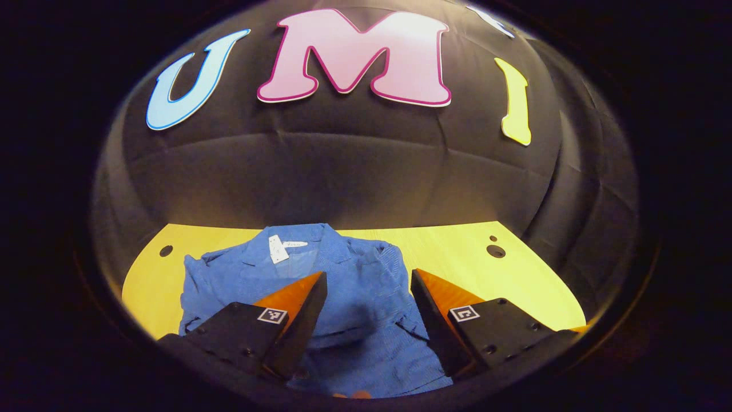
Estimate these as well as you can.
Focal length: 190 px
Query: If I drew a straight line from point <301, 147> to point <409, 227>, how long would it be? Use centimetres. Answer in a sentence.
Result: The distance of point <301, 147> from point <409, 227> is about 31.8 cm.
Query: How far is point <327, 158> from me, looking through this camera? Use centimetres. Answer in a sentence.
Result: From the viewpoint of this photo, point <327, 158> is 31.3 cm away.
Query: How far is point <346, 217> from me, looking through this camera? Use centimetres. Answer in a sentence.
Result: Along the camera's viewing axis, point <346, 217> is 39.9 cm out.
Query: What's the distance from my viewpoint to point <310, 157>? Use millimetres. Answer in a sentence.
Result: Point <310, 157> is at a depth of 307 mm.
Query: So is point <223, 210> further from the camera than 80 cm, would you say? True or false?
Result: False.
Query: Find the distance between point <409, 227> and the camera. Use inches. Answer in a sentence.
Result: Relative to the camera, point <409, 227> sits at a depth of 17.3 in.
